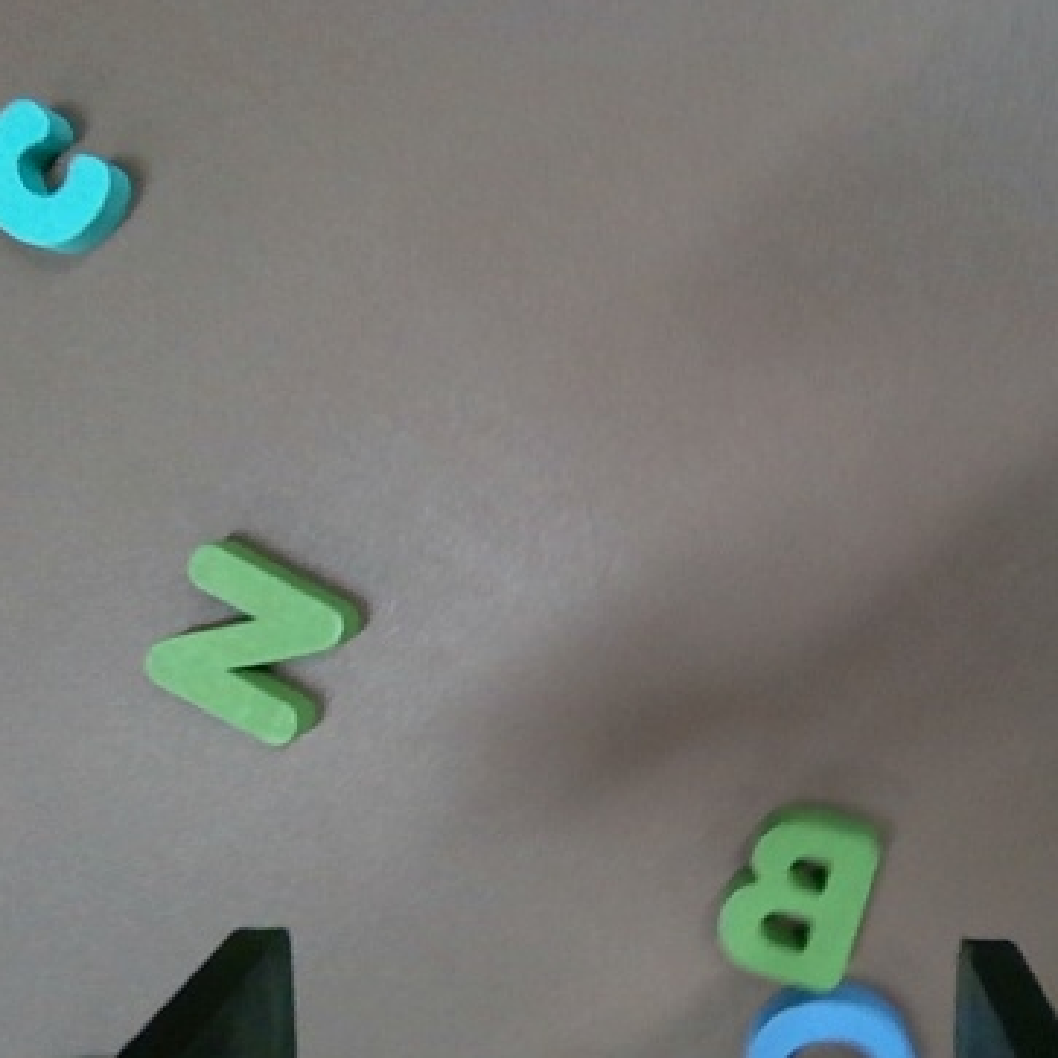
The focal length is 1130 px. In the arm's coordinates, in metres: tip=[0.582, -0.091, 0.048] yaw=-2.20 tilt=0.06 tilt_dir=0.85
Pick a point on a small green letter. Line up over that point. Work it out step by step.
Small green letter: pixel (794, 910)
Spot straight below the gripper: (659, 870)
Gap right in the picture ≈ 0.025 m
Gap up in the picture ≈ -0.005 m
Picture right, in the arm's axes = (cos(yaw), sin(yaw)) = (cos(-2.20), sin(-2.20)) = (-0.589, -0.808)
Picture up, in the arm's axes = (-sin(yaw), cos(yaw)) = (0.808, -0.589)
Move = gap right × picture right + gap up × picture up = 0.025 × (-0.589, -0.808) + (-0.005) × (0.808, -0.589) = (-0.019, -0.017) m
Target = tip + move = (0.582, -0.091) + (-0.019, -0.017) = (0.563, -0.108) m
Length of the move = √((-0.019)² + (-0.017)²) = 0.025 m
Lined up before the move (within 0.02 m)? 0.025 ≥ 0.02, so no
